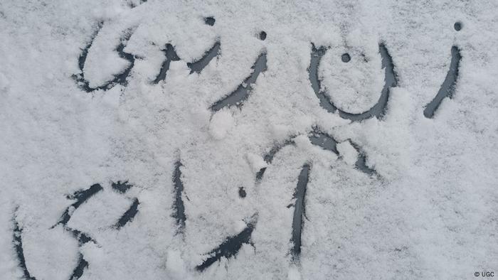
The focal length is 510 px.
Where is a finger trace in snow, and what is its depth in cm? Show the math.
Location: (323, 144)
Edge pixels: (269, 151), (364, 153)
Apparent size = √((364 - 269)² + (153 - 151)²) = 95 px
Physical size ≈ 13.3 cm
Distance from the camera = focal length · physical size / apparent size = 510 · 13.3 / 95 = 71.4 cm
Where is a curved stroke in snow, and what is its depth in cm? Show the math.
Location: (332, 107)
Edge pixels: (309, 79), (396, 85)
Apparent size = √((396 - 309)² + (85 - 79)²) = 87 px
Physical size ≈ 12.3 cm
Distance from the camera = focal length · physical size / apparent size = 510 · 12.3 / 87 = 72.1 cm
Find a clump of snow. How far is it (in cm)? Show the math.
Location: (220, 124)
Edge pixels: (214, 138), (228, 109)
Apparent size = √((228 - 214)² + (138 - 109)²) = 32 px
Physical size ≈ 4.5 cm
Distance from the camera = focal length · physical size / apparent size = 510 · 4.5 / 32 = 71.7 cm
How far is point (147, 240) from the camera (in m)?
0.706
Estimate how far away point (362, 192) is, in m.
0.704
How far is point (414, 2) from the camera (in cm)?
74.1
